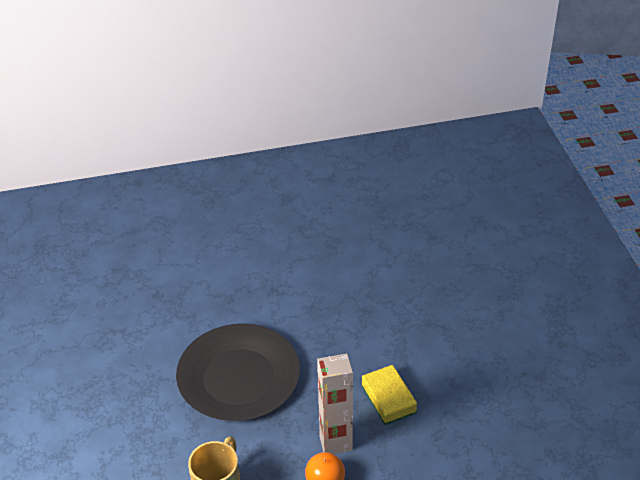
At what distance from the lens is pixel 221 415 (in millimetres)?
1811

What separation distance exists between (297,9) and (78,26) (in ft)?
1.428

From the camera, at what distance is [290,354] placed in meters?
1.905

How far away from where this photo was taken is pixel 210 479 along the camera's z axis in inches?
68.25

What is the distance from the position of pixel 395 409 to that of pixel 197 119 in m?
0.815

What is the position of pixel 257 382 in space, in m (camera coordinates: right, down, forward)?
(-0.112, 0.255, 1.879)

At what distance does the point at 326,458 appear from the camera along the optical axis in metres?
1.696

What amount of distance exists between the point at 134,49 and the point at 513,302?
0.900m

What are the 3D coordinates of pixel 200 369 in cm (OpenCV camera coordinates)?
(-21.6, 23.4, 189.9)

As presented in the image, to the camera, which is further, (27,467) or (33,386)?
(33,386)

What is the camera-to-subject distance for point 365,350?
6.342 feet

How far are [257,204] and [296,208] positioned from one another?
0.084 metres

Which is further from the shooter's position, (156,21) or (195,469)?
(156,21)

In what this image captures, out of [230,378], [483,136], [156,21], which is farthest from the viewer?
[483,136]

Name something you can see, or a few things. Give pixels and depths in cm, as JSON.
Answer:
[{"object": "sponge", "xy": [389, 394], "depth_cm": 182.2}, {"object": "plate", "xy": [238, 372], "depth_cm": 189.6}]

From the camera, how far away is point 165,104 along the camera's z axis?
221.2 cm

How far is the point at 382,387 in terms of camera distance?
1.833 metres

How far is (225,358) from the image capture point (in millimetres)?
1920
